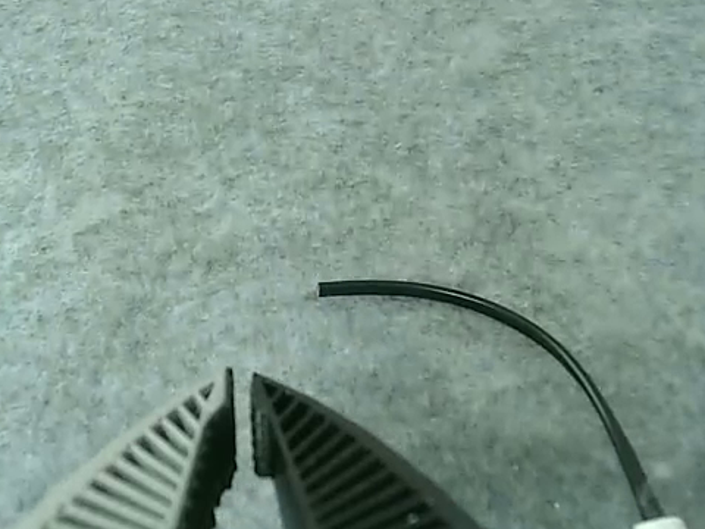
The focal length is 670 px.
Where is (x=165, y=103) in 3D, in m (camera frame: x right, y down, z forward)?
(-0.072, -0.062, 0.253)

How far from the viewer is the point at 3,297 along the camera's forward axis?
8.10 inches

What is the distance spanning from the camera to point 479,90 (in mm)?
252

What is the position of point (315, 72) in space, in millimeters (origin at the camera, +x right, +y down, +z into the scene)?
(-15, -75, 261)

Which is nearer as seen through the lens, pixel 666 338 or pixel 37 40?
pixel 666 338

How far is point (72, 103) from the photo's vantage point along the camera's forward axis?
25.5 cm

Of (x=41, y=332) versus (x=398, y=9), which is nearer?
(x=41, y=332)

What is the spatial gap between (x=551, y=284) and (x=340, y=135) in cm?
9.0

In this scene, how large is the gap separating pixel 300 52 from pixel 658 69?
5.25 inches

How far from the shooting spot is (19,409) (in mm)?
184

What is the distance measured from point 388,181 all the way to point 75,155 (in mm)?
116

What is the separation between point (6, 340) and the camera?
19.7 cm

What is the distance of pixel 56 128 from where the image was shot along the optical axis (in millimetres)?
248

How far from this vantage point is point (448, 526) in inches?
3.35

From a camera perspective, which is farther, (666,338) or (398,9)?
(398,9)

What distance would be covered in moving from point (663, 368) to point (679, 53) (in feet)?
0.432

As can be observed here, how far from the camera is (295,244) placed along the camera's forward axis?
0.216 meters

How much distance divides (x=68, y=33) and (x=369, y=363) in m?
0.200

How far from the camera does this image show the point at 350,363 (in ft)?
0.630

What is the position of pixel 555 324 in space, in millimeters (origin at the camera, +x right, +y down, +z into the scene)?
(58, 17, 199)

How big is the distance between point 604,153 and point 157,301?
0.512 ft
